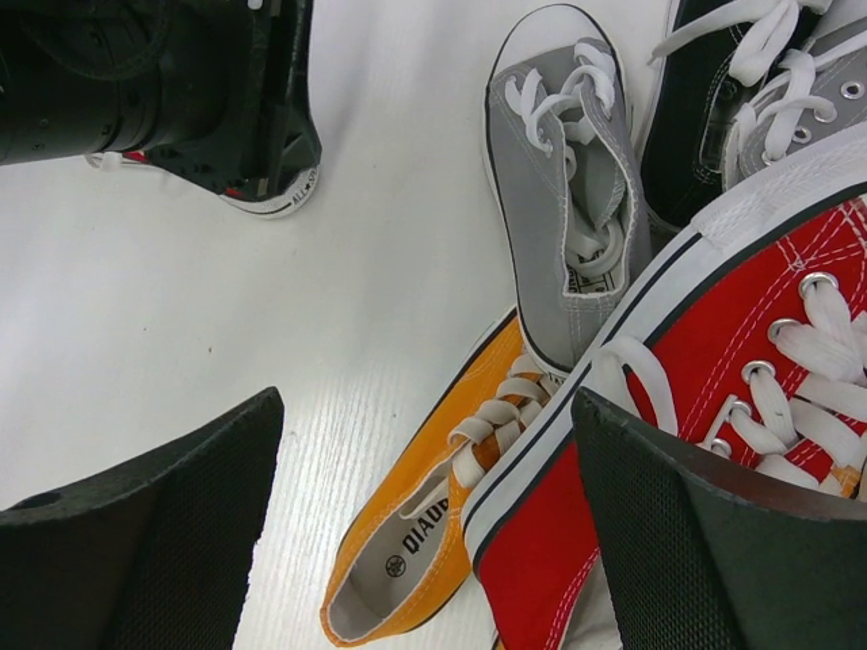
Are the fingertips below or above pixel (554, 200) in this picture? Below
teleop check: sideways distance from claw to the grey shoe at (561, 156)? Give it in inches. Right by 2.5 in
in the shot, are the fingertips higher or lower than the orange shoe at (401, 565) Higher
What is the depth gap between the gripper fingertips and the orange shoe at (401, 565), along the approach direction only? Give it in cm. 0.7 cm
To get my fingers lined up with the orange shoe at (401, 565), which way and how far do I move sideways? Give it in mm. Left by 14 mm
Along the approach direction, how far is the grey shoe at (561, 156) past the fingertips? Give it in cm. 13.4 cm
